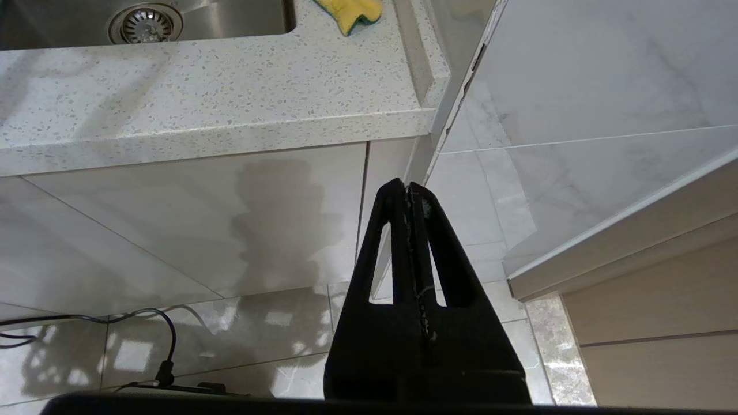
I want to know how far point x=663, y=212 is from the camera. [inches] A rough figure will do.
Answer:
23 inches.
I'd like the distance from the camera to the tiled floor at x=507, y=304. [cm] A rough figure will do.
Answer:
108 centimetres.
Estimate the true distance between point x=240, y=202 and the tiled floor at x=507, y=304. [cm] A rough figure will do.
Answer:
88 centimetres.
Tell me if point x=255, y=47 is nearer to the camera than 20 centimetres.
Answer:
No.
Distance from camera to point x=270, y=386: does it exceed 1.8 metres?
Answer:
No.
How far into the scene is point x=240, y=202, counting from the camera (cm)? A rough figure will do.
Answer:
47 centimetres.
